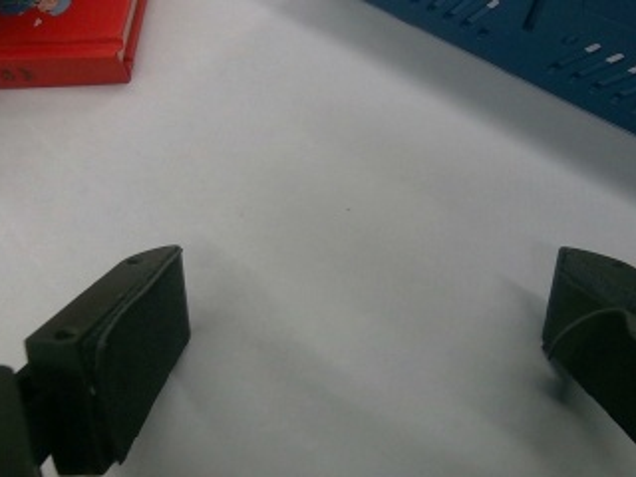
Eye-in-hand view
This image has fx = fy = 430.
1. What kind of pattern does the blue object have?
It has rows of narrow slots.
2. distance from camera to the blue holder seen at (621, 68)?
116 mm
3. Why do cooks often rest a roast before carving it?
Resting lets the juices settle back into the meat, so less runs out when it is cut.
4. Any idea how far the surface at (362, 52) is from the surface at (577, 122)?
71 mm
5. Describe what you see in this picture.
Two black gripper fingers are spread apart over a white surface, with part of a red book at the top left and a blue slotted object at the top right.
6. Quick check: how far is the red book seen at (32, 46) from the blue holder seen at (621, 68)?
172 mm
